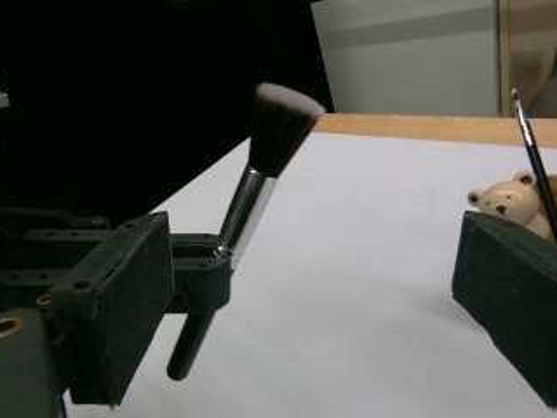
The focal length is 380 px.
how far the point at (126, 370) from the point at (147, 391)
Give it in centimetres. No need to be exact. Don't use digits. -> twenty-six centimetres
Where along the depth axis is the point at (195, 206), counting from the camera? Give it in centimetres. No need to be exact. Don't use digits. -> fifty-two centimetres
Where along the depth axis is the point at (354, 67), counting from the camera? Give it in centimetres. No need to be exact. Don't use digits. -> one hundred sixty-six centimetres
Any idea how far the point at (350, 281) is from the point at (195, 206)? Give it in centimetres. No need to be exact. Don't use digits. -> twenty-seven centimetres
camera to the point at (350, 281) distance pls
Give it in centimetres. No need to be exact. Don't use digits. -> thirty-two centimetres
Between the point at (147, 391) and the point at (126, 370), which is at greater depth? -> the point at (147, 391)
What's the distance between the point at (286, 326) and the point at (308, 359)? Give it in centimetres. No need to be exact. Don't use digits. -> four centimetres
